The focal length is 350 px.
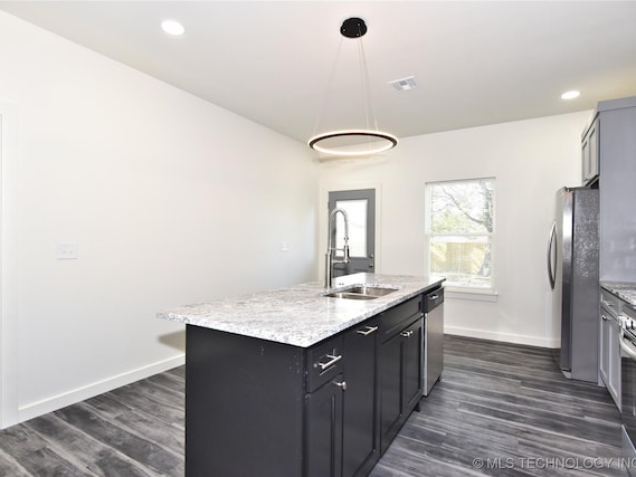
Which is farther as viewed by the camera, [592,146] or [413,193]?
[413,193]

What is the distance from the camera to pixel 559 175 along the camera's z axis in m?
4.23

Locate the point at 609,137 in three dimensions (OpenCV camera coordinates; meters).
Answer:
(2.56, -0.88, 3.05)

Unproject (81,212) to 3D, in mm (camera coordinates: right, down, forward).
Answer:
(-1928, -209, 2855)

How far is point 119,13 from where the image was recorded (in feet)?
7.94

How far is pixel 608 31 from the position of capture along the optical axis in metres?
2.54

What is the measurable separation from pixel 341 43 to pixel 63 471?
335 centimetres

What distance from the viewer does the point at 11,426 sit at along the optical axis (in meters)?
2.44

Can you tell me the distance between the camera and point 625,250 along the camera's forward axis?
3.05 m

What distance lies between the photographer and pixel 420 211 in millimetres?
5122

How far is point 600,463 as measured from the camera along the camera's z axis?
6.77 ft

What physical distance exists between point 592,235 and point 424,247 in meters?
2.13

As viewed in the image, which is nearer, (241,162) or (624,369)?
(624,369)

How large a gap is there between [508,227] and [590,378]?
1.95 meters

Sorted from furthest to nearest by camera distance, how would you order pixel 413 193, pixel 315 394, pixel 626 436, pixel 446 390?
1. pixel 413 193
2. pixel 446 390
3. pixel 626 436
4. pixel 315 394

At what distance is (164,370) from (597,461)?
351 cm

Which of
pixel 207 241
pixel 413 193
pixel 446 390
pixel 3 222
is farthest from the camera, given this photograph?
pixel 413 193

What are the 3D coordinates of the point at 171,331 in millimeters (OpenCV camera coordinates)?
(-1514, 959, 3623)

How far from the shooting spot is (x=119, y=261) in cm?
313

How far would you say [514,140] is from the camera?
4492 mm

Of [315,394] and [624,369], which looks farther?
[624,369]

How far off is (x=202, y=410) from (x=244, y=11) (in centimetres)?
246

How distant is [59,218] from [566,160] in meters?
5.26
